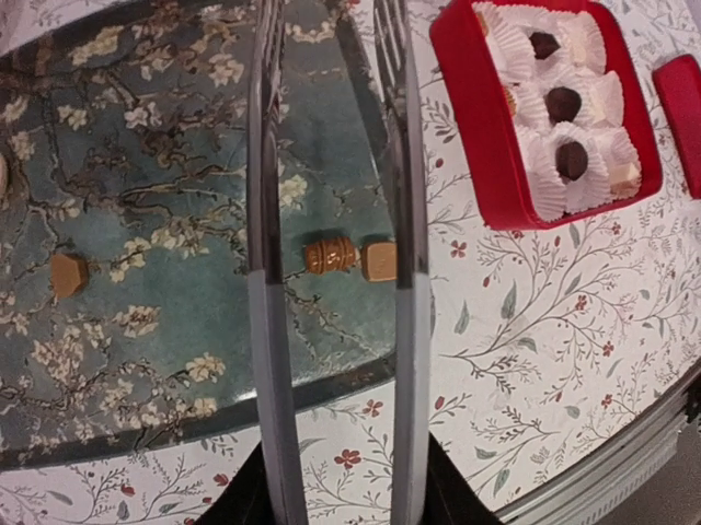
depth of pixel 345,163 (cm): 24.0
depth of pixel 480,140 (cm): 24.2
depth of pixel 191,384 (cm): 22.4
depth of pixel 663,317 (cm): 33.4
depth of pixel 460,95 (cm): 24.7
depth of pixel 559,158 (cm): 26.8
